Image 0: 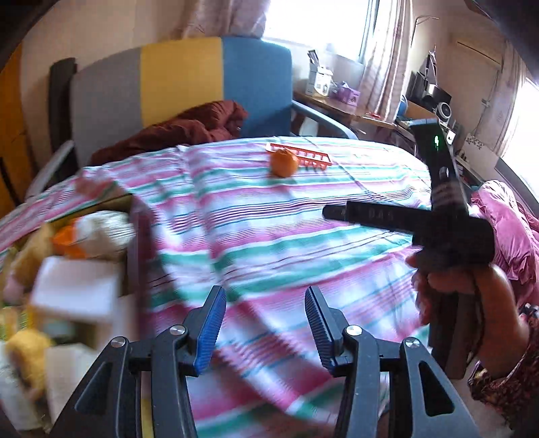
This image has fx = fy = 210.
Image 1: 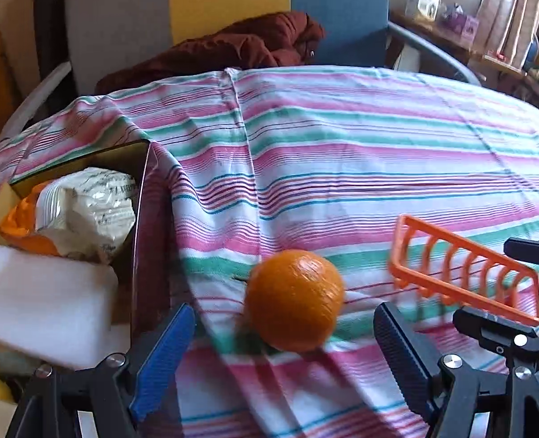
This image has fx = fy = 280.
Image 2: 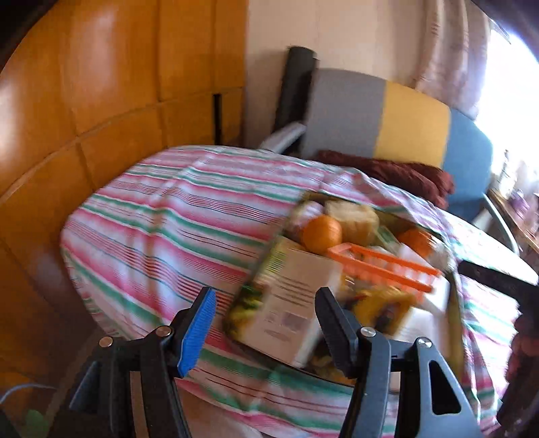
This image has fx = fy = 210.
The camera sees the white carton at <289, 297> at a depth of 16.8 cm.
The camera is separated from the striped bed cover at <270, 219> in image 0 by 27.7 cm.
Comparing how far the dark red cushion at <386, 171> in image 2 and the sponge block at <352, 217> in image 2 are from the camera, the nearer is the sponge block.
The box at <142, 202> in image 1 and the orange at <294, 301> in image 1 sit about 9.7 cm from each other.
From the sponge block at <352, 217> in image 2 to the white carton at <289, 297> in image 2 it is 17.2 cm.
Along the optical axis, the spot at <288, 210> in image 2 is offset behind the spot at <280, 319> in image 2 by 22.4 cm.
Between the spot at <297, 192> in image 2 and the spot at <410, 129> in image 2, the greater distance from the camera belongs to the spot at <410, 129> in image 2.
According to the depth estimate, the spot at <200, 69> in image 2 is 73.9 cm from the camera.
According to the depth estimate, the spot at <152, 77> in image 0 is 59.5 cm from the camera.
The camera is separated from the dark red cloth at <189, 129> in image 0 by 52.9 cm.
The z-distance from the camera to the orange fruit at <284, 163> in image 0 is 34.1 cm.
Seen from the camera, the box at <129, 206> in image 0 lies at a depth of 20.6 cm.
